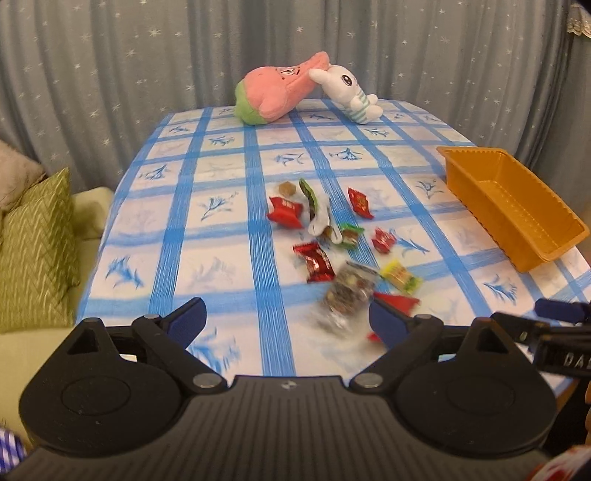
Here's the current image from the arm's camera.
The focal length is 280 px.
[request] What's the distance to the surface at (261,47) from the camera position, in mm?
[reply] 716 millimetres.
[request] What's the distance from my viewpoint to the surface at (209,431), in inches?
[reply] 1.7 inches.
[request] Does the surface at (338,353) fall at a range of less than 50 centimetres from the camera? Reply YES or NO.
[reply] YES.
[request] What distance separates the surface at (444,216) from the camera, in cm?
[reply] 36.8 centimetres.
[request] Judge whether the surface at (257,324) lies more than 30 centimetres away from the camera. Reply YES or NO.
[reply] NO.
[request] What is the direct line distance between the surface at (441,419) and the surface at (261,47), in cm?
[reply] 92.2 centimetres.
